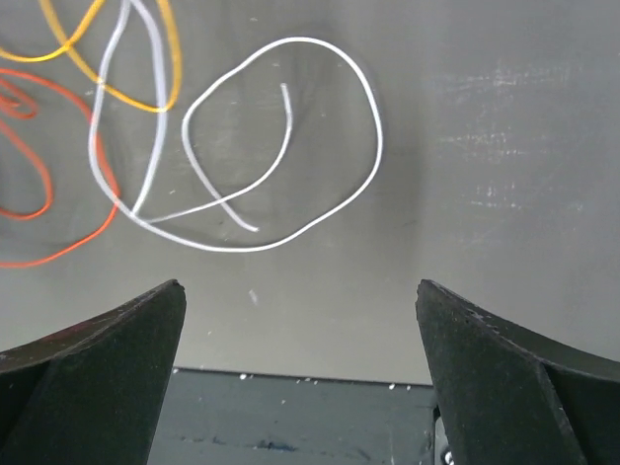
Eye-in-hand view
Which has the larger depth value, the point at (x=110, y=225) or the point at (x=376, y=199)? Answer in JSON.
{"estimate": "point at (x=110, y=225)"}

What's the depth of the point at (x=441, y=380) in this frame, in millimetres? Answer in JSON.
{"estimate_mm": 121}

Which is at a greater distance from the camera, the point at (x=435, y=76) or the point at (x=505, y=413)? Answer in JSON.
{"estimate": "point at (x=435, y=76)"}

